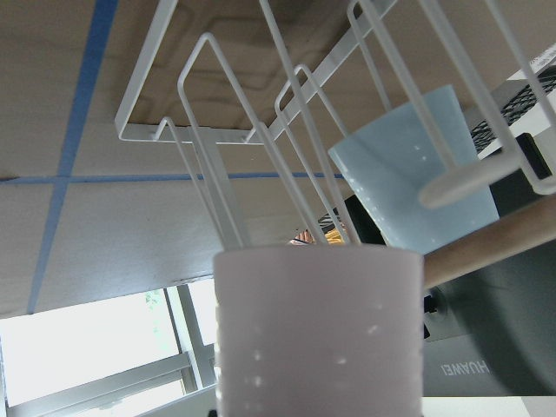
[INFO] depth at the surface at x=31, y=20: 19.0 centimetres
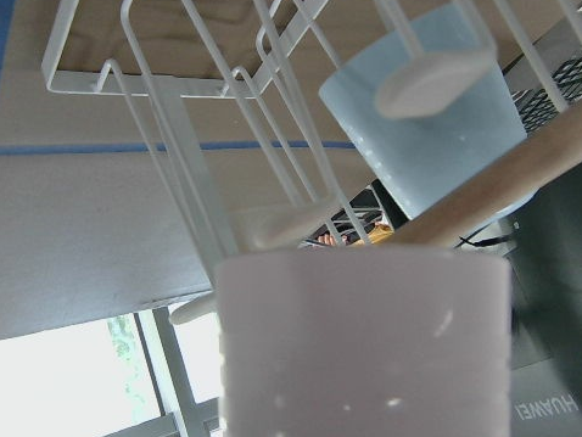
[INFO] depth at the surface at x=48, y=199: 41.6 centimetres
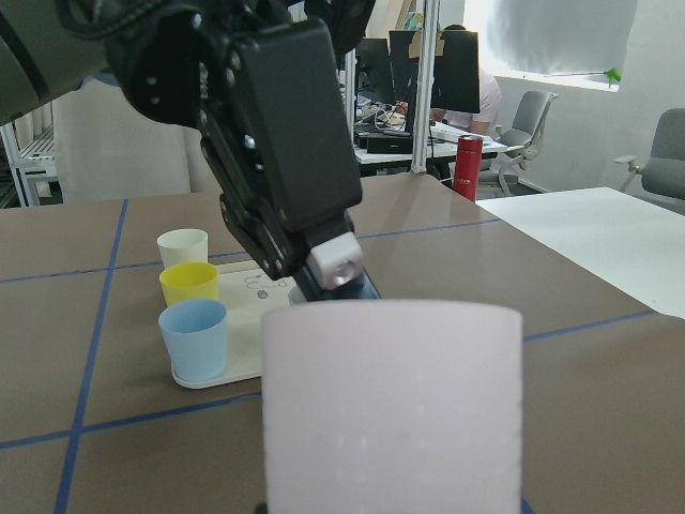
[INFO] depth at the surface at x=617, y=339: 68.0 centimetres
